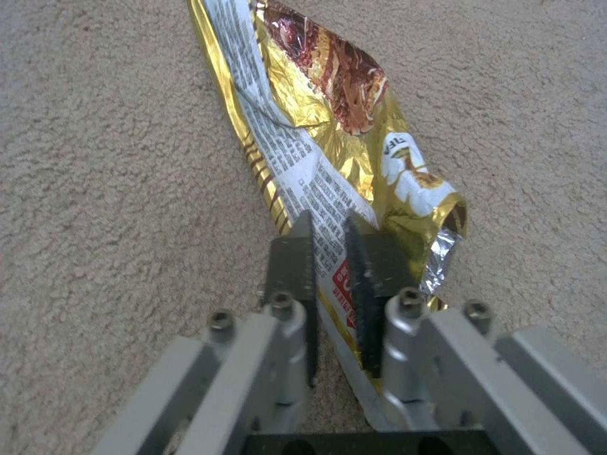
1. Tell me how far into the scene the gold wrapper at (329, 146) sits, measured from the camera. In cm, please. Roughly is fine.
13
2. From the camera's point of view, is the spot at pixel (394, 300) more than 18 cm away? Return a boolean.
false
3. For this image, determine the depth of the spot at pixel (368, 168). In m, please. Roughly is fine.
0.13
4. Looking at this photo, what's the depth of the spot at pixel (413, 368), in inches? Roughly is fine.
3
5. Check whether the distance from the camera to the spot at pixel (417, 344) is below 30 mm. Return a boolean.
false
